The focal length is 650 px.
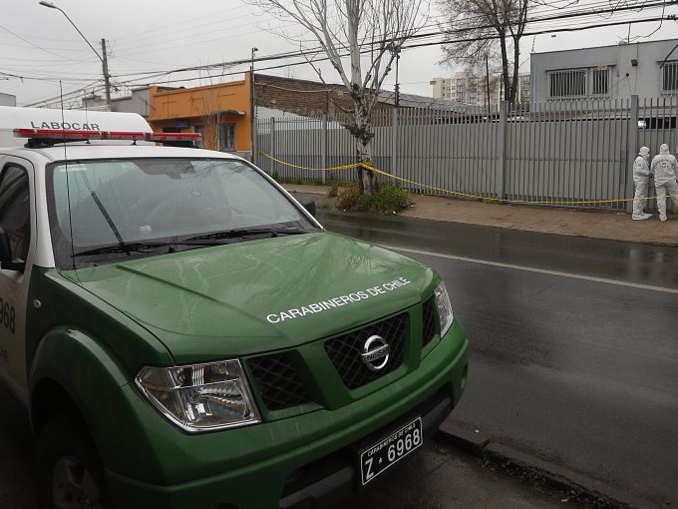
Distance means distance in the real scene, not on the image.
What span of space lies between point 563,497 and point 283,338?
6.22 ft

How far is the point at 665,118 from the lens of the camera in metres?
14.5

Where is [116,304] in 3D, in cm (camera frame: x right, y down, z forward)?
(-90, 20, 269)

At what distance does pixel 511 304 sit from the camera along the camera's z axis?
23.5ft

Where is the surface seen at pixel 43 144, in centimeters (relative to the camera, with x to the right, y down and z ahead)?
(-184, -69, 416)

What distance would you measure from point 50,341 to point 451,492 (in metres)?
2.13

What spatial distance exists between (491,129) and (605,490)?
616 inches

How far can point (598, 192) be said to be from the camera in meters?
15.7

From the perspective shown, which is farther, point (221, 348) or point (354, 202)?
point (354, 202)

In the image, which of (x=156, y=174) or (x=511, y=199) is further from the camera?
(x=511, y=199)

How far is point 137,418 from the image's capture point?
7.61 feet

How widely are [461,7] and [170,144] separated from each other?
27571 millimetres

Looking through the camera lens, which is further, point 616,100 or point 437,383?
point 616,100

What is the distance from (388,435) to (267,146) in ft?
80.6

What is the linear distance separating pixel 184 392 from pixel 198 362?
4.6 inches

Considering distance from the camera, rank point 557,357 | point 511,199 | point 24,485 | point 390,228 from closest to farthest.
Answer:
1. point 24,485
2. point 557,357
3. point 390,228
4. point 511,199

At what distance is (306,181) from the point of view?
80.1 feet

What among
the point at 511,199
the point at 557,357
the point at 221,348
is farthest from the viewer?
the point at 511,199

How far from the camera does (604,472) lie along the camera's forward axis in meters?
3.50

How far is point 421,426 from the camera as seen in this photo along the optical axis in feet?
9.68

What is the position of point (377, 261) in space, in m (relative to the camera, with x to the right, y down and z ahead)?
(0.21, 0.04, 3.43)

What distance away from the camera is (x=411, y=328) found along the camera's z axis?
116 inches

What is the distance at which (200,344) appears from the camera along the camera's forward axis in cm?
243
